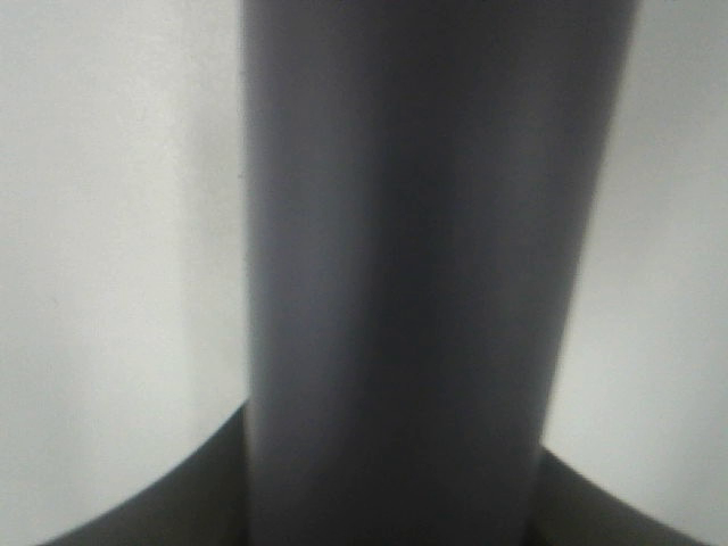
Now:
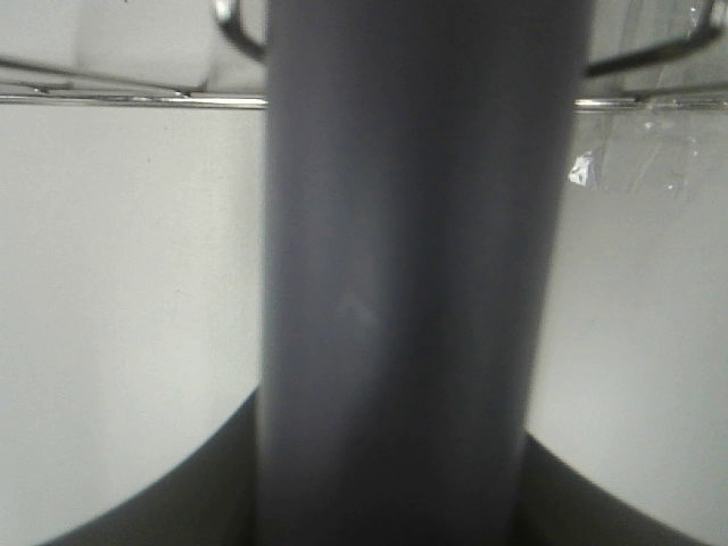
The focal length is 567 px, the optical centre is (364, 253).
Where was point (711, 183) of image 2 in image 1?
out of view
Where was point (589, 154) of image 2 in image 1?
out of view
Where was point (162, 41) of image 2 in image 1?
out of view
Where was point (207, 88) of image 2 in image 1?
out of view
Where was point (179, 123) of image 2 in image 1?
out of view
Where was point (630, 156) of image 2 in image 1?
out of view
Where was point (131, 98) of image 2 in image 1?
out of view
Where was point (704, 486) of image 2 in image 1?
out of view
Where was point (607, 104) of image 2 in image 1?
out of view
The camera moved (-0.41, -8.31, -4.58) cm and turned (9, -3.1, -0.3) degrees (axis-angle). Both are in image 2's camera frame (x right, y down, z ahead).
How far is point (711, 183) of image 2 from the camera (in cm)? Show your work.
In image 1: out of view, so can't triangulate
Estimated depth ≈ 15.4 cm
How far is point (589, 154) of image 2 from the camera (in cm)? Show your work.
In image 1: out of view, so can't triangulate
Estimated depth ≈ 15.3 cm
